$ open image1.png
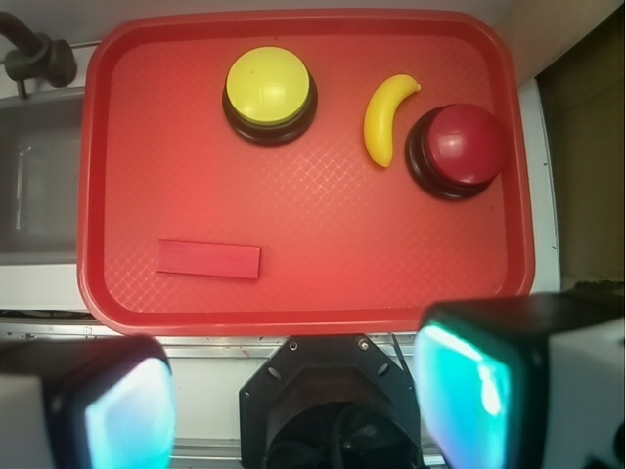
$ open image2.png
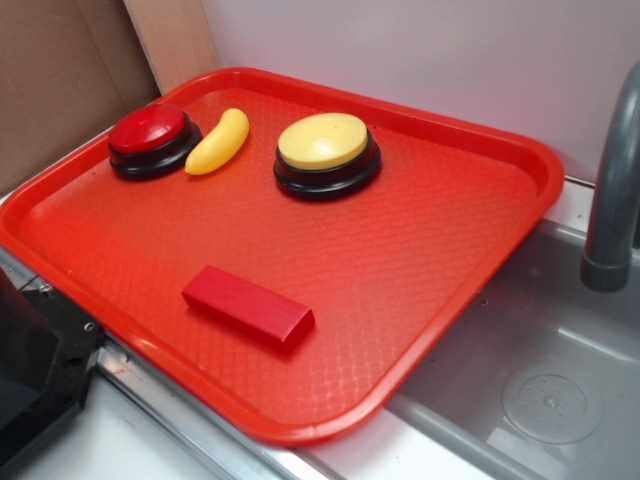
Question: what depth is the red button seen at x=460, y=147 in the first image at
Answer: Looks like 26.1 cm.

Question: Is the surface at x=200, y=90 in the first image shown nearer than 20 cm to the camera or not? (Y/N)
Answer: N

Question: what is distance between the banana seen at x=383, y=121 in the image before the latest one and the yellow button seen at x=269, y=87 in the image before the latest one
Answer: They're about 10.2 cm apart.

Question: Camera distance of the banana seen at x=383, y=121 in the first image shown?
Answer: That's 27.8 cm.

